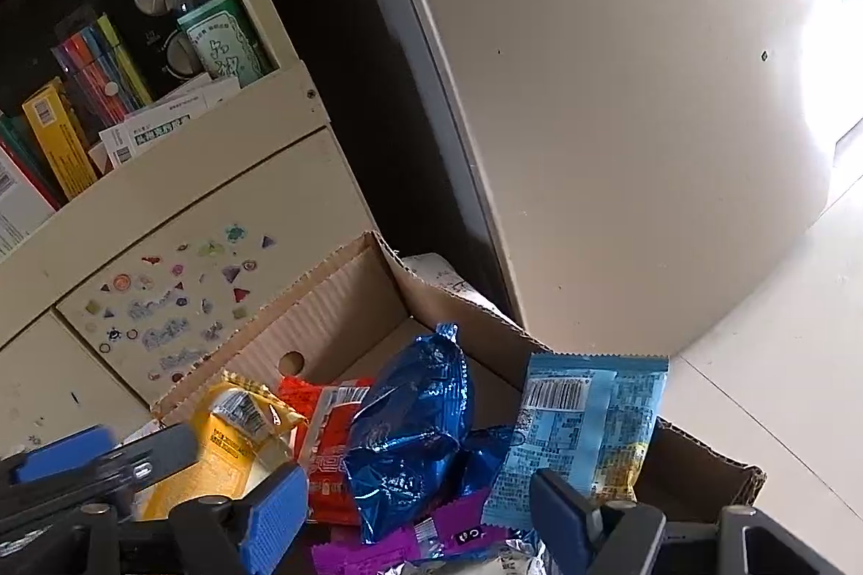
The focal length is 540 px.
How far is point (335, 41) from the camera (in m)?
0.46
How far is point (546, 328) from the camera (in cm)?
49.4
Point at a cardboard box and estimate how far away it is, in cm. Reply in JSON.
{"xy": [338, 324], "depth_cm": 37.7}
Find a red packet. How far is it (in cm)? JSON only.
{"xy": [330, 406], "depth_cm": 30.0}
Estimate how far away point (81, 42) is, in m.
0.33
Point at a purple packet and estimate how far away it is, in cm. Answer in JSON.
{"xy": [351, 571], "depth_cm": 22.6}
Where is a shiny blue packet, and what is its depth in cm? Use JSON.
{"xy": [411, 423], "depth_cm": 22.1}
